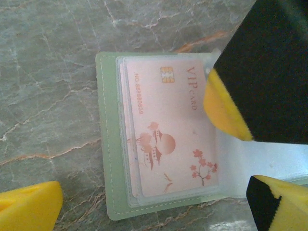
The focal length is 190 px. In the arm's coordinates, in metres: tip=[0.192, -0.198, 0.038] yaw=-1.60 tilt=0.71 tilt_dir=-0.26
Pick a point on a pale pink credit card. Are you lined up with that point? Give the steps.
Pale pink credit card: at (173, 139)
Going straight down, the gripper lands at: (146, 181)
Error right in the image ≈ 0.016 m
Error up in the image ≈ 0.025 m
Image right, in the arm's axes = (cos(yaw), sin(yaw)) = (cos(-1.60), sin(-1.60)) = (-0.029, -1.000)
Image up, in the arm's axes = (-sin(yaw), cos(yaw)) = (1.000, -0.029)
Move = error right × image right + error up × image up = 0.016 × (-0.029, -1.000) + 0.025 × (1.000, -0.029) = (0.025, -0.017) m
Goal = tip + move = (0.192, -0.198) + (0.025, -0.017) = (0.217, -0.215) m
Distance to move = √(0.025² + (-0.017)²) = 0.030 m
Lined up (within 0.02 m)? 0.030 ≥ 0.02, so no
